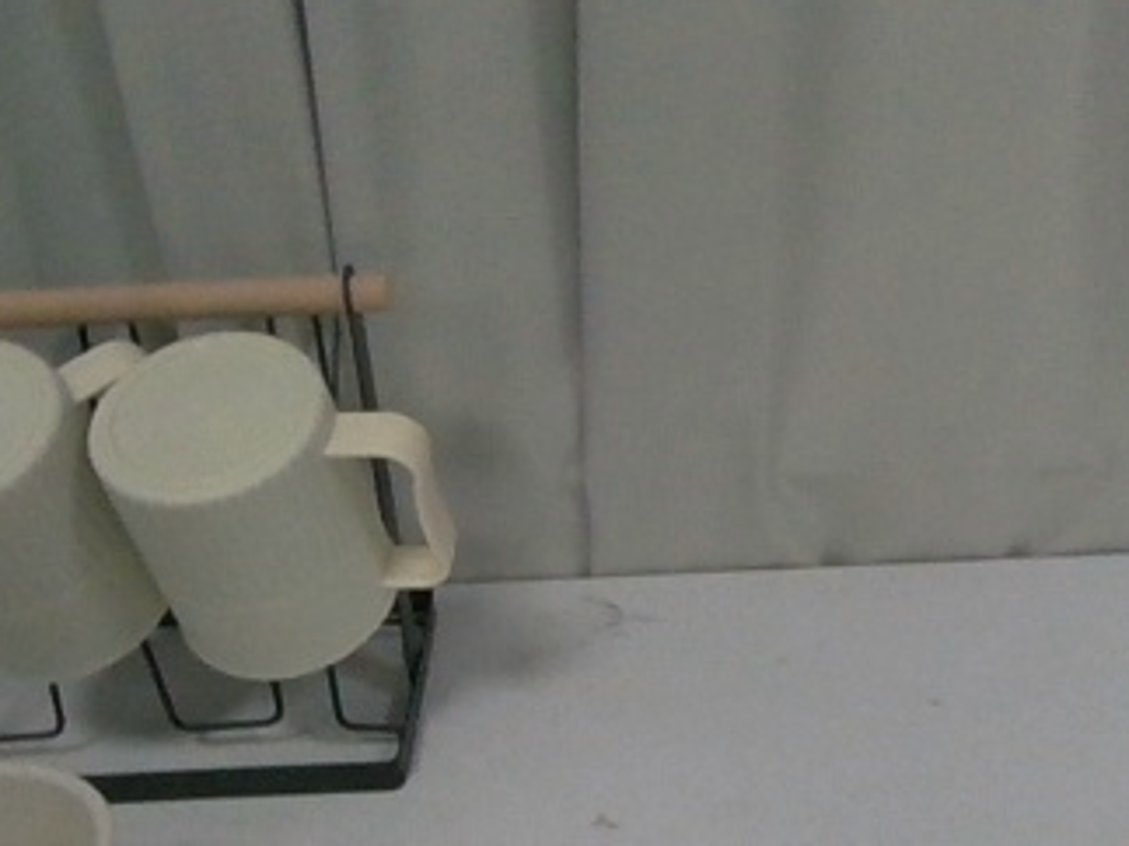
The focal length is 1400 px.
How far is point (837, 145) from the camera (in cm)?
52.2
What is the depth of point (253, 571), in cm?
44.8
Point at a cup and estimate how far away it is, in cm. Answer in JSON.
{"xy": [228, 459], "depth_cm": 42.5}
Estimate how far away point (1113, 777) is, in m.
0.521
